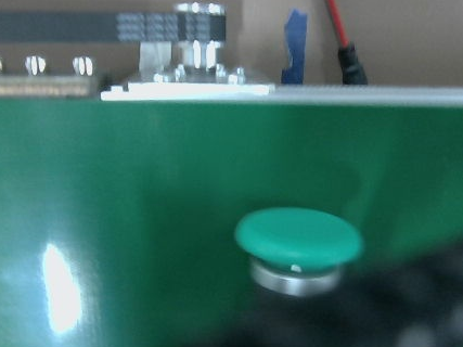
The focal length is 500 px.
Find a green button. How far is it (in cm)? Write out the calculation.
Location: (309, 240)
Endpoints: (236, 240), (361, 240)
Span in the image = 361 - 236 = 125 px
Physical span ~ 4.1 cm
Distance from the camera = focal length * physical span / span in the image = 500 * 4.1 / 125 = 16.4 cm
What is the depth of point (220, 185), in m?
0.171
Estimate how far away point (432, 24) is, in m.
0.228
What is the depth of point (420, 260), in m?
0.150
